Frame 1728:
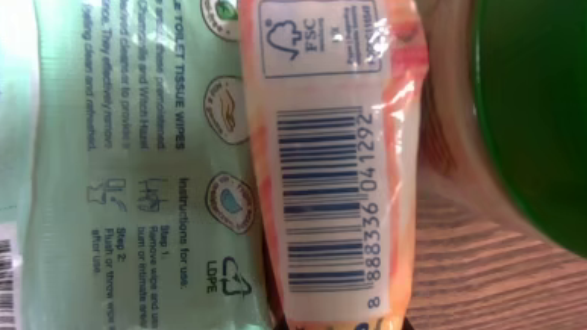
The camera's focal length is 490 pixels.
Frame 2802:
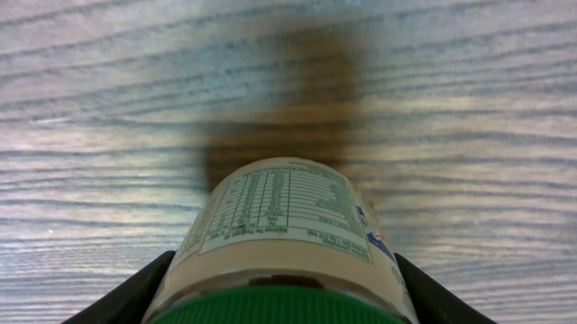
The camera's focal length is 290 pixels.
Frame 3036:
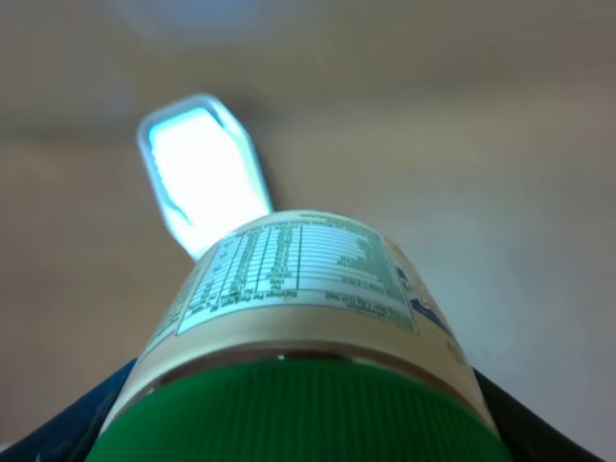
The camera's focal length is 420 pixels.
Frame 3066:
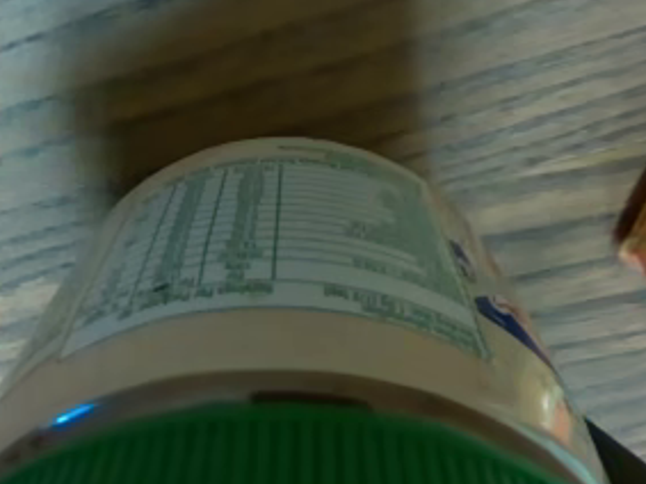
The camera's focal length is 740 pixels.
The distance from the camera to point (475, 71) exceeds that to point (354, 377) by 5.9 cm.
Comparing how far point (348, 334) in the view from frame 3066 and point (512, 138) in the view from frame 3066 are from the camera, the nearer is point (348, 334) in the view from frame 3066.
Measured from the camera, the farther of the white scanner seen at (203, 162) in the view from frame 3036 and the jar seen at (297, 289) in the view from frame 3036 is the white scanner.
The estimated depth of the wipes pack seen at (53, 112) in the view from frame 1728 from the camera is 9.1 cm.
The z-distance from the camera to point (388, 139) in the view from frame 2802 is 10.3 cm.
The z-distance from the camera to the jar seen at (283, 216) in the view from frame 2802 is 7.3 cm.
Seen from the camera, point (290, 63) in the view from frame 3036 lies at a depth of 40.1 cm.
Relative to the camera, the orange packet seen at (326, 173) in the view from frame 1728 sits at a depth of 6.6 cm.
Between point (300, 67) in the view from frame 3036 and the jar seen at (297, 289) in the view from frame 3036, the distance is 36.9 cm.
